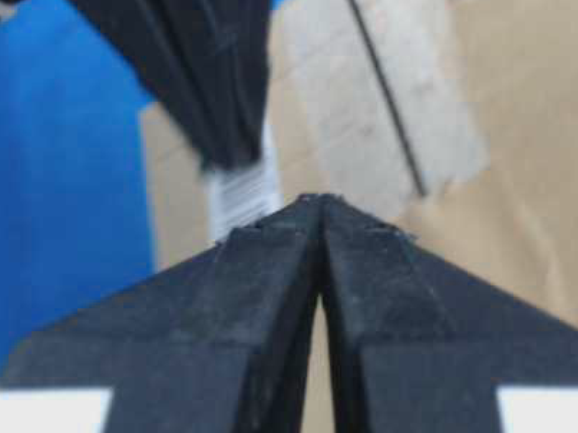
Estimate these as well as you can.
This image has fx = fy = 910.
The depth of the point at x=200, y=425 is 6.6 cm.
From where the picture was taken, the point at x=43, y=372 is about 7.1 cm away.
The Euclidean distance from the point at x=43, y=372 to the point at x=184, y=192 measures 26.2 cm.
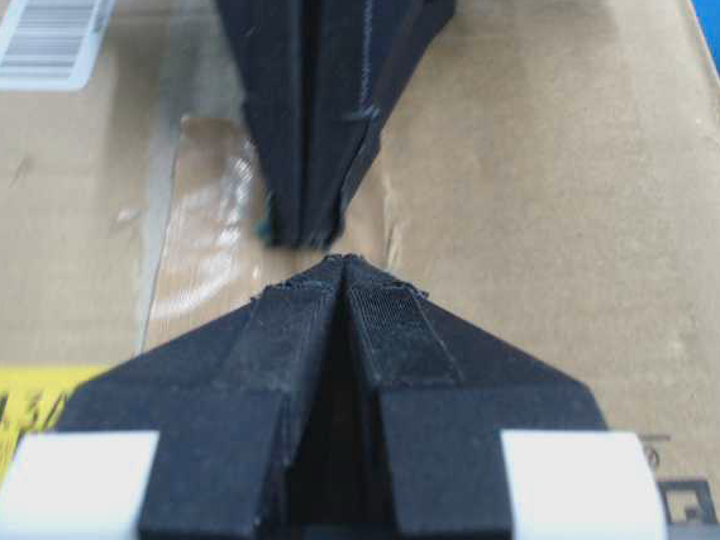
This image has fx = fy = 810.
The depth of the point at x=654, y=94 is 16.1 cm.
From where the picture was taken, the point at x=339, y=80 is about 12.5 cm away.
The Euclidean distance from the point at x=96, y=467 to the point at x=215, y=481 measures 1.0 cm.
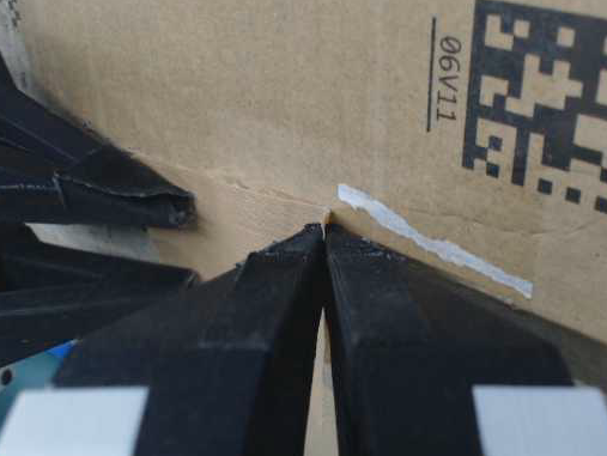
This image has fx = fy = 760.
The depth of the point at x=557, y=425 is 6.6 cm.
From where the picture was taken, the point at x=462, y=251 is about 14.2 cm away.
The Euclidean distance from the point at x=479, y=117 to the point at x=462, y=251 measures 3.6 cm.
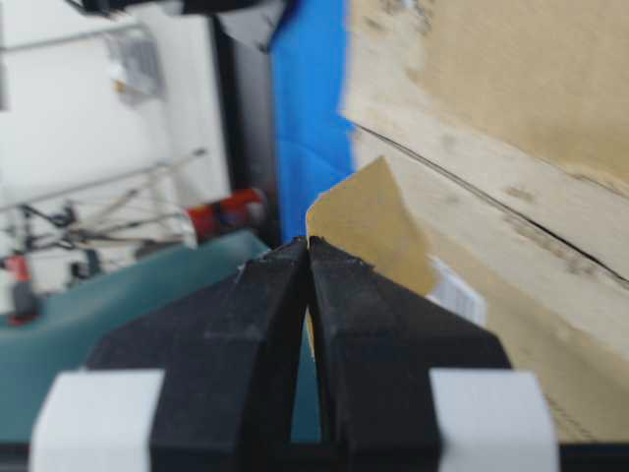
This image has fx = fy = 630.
The depth of the point at x=444, y=104 is 20.8 cm.
From where the picture was taken, the point at x=279, y=43 is about 50.5 cm away.
The Euclidean distance from the point at x=583, y=62 to the point at x=339, y=130 measures 31.2 cm.
